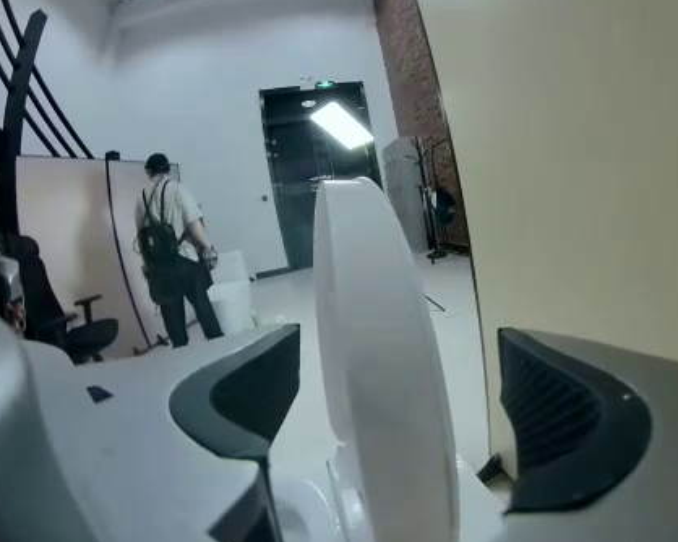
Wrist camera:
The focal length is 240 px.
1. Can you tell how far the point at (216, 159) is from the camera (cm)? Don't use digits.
Three hundred seventy-three centimetres.
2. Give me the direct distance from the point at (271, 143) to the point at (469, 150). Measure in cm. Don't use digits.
Four hundred twenty centimetres.
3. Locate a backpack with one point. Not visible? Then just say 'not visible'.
(174, 245)
